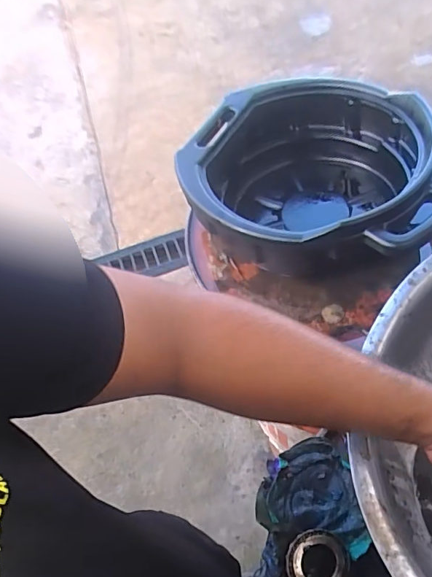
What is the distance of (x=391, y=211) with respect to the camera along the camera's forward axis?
0.614m

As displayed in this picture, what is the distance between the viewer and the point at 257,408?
0.352 meters

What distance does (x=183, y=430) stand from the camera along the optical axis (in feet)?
5.112

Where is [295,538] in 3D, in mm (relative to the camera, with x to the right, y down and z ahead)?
(83, 272, 437)

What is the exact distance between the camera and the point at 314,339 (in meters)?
0.345

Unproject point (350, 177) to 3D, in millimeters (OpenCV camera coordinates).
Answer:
(267, -201, 909)

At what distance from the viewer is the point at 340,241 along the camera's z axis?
621 millimetres

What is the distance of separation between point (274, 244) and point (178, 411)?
3.507ft

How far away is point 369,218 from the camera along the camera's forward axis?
1.974 ft

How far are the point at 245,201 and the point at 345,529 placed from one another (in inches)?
24.34

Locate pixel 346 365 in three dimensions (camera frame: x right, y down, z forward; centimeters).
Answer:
(10.2, 6.1, 33.6)

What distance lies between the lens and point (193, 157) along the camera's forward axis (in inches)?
31.21

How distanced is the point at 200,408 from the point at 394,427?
4.103 feet

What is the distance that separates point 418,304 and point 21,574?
43.7 cm

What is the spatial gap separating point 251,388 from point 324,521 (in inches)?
9.48

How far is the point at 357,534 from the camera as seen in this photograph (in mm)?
442

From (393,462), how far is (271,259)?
0.352m

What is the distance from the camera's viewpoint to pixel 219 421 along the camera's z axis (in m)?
1.505
